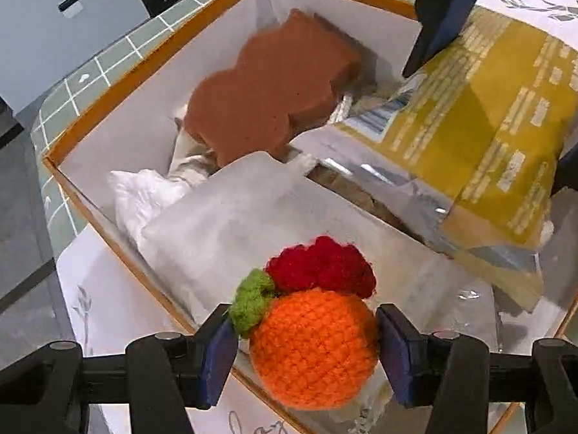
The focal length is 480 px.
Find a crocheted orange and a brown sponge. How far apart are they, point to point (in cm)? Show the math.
Crocheted orange: at (308, 325), depth ~ 13.7 cm
Brown sponge: at (289, 74), depth ~ 31.2 cm
Difference in the image plane ~ 12.1 cm
Depth difference = 31.2 - 13.7 = 17.5 cm
Straight-line distance = sqrt(difference in the image plane**2 + depth difference**2) = sqrt(12.1**2 + 17.5**2) = 21.3 cm
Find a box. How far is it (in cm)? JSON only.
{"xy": [103, 141], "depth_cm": 30.9}
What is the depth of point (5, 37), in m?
1.537
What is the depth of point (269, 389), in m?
0.140
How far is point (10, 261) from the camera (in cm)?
142.2
